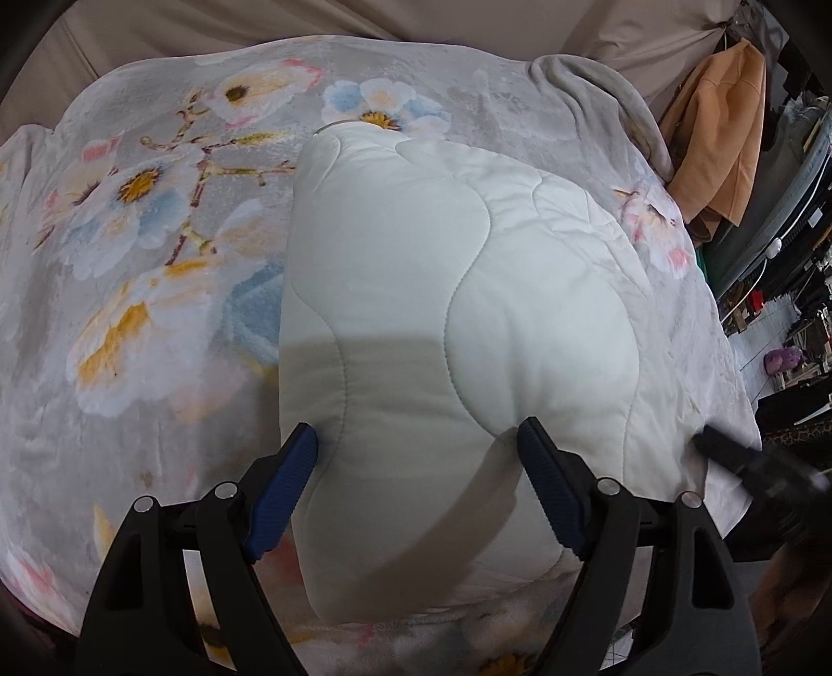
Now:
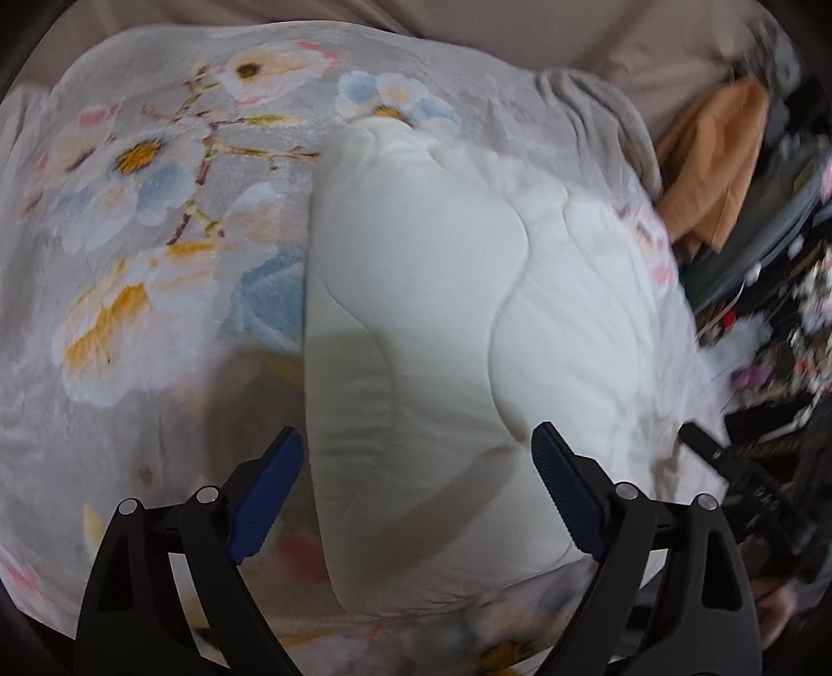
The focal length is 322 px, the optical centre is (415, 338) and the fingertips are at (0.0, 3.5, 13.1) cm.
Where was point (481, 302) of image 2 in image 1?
[437, 285]
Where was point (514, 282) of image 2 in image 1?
[473, 262]
